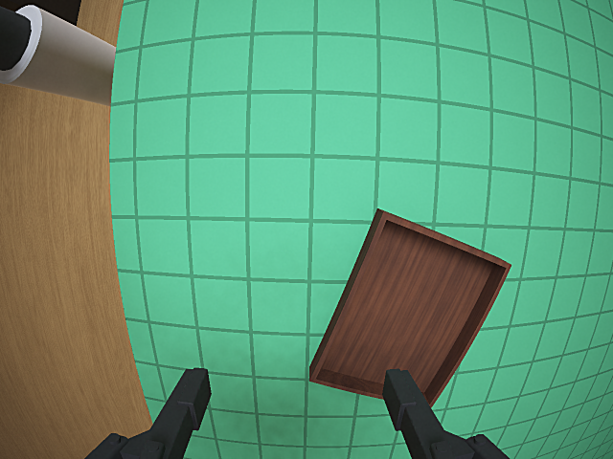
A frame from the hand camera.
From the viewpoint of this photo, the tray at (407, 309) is 26.1 cm away.
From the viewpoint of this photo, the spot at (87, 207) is 113.3 cm away.
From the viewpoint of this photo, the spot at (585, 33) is 20.5 cm away.
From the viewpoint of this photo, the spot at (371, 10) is 21.6 cm away.
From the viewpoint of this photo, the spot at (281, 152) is 24.1 cm away.
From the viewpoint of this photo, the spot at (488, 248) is 25.2 cm away.
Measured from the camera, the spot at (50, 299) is 122.8 cm away.
